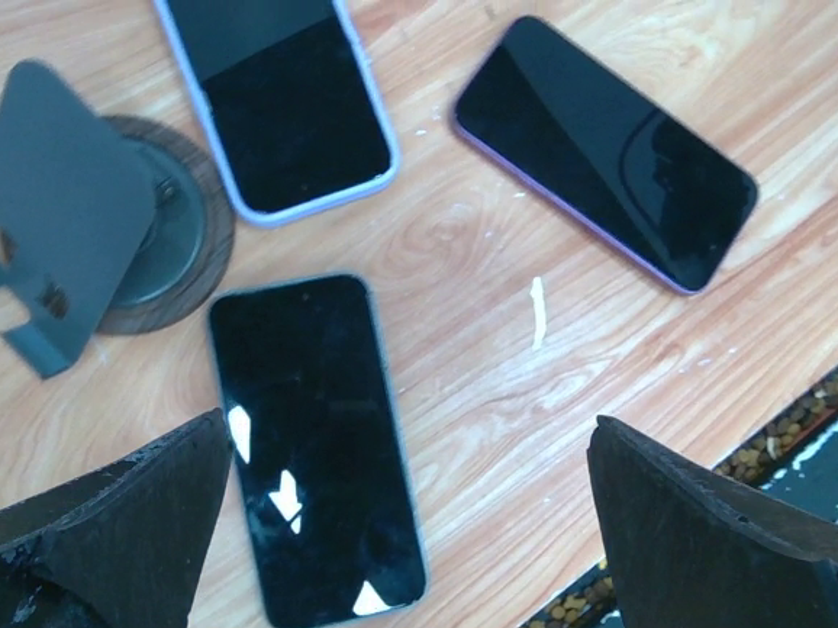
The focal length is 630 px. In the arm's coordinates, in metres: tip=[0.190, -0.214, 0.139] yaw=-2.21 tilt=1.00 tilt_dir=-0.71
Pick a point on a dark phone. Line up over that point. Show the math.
Dark phone: at (318, 448)
Spot straight below the gripper: (374, 424)
Error right in the picture ≈ -0.024 m
Error up in the picture ≈ -0.011 m
Picture right, in the arm's axes = (cos(yaw), sin(yaw)) = (cos(-2.21), sin(-2.21)) = (-0.597, -0.803)
Picture up, in the arm's axes = (-sin(yaw), cos(yaw)) = (0.803, -0.597)
Move = error right * picture right + error up * picture up = -0.024 * (-0.597, -0.803) + (-0.011) * (0.803, -0.597) = (0.005, 0.026) m
Target = tip + move = (0.190, -0.214) + (0.005, 0.026) = (0.195, -0.188) m
Distance to move = sqrt(0.005^2 + 0.026^2) = 0.026 m
Lined up to begin with (within 0.02 m)? 0.026 >= 0.02, so no
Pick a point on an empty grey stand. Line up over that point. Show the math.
Empty grey stand: at (63, 218)
Spot straight below the gripper: (374, 424)
Error right in the picture ≈ -0.115 m
Error up in the picture ≈ 0.070 m
Picture right, in the arm's axes = (cos(yaw), sin(yaw)) = (cos(-2.21), sin(-2.21)) = (-0.597, -0.803)
Picture up, in the arm's axes = (-sin(yaw), cos(yaw)) = (0.803, -0.597)
Move = error right * picture right + error up * picture up = -0.115 * (-0.597, -0.803) + 0.070 * (0.803, -0.597) = (0.125, 0.051) m
Target = tip + move = (0.190, -0.214) + (0.125, 0.051) = (0.315, -0.163) m
Distance to move = sqrt(0.125^2 + 0.051^2) = 0.135 m
Lined up to begin with (within 0.02 m)? 0.135 >= 0.02, so no
